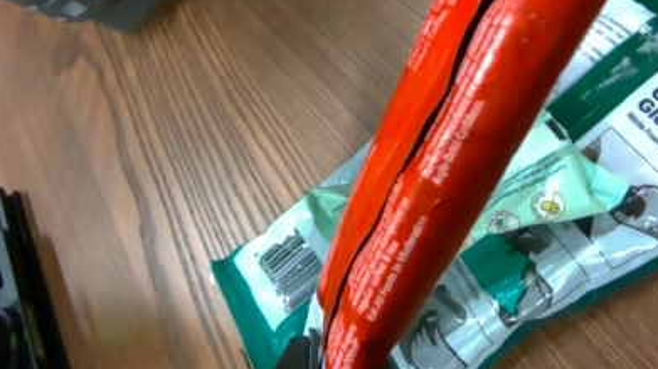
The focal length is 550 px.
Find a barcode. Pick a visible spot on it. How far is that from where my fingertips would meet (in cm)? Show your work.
Where the fingertips would meet: pixel (336, 363), depth ~ 9.5 cm
Barcode: pixel (288, 262), depth ~ 29.3 cm
Ahead = object depth - fingertip depth = 29.3 - 9.5 = 19.8 cm
Right of the fingertips ~ -2.6 cm
Down from the fingertips ~ 1.8 cm
Distance = sqrt(ahead**2 + right**2 + down**2) = sqrt(19.8**2 + (-2.6)**2 + 1.8**2) = 20.1 cm
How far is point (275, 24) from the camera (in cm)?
36.9
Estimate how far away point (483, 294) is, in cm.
23.5
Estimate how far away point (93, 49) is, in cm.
47.6
